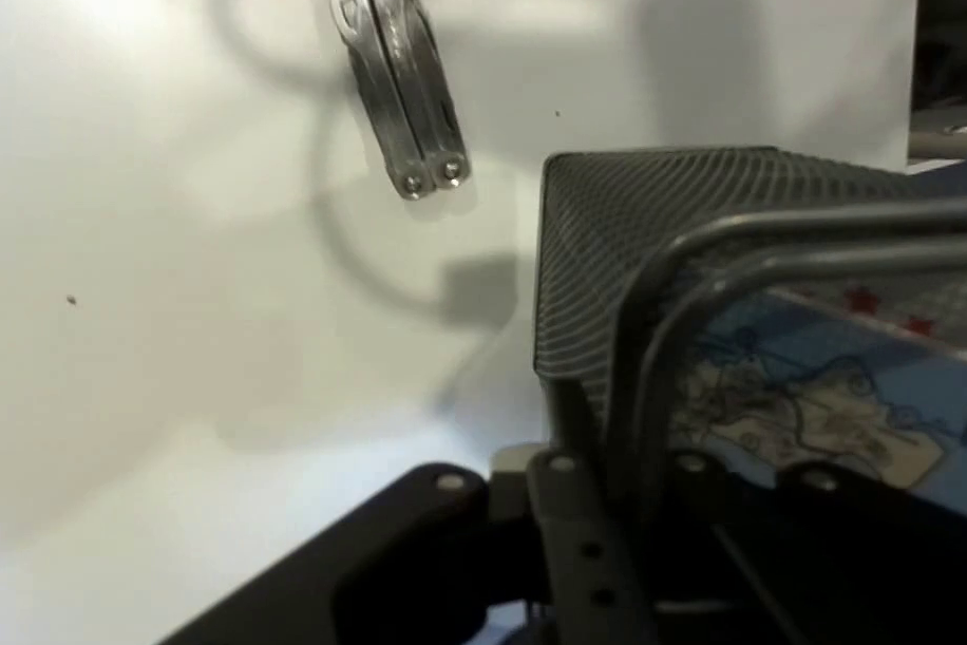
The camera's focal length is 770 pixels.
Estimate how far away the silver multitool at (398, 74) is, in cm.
29.9
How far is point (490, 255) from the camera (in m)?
0.348
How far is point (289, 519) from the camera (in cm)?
38.6
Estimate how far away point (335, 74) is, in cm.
30.8
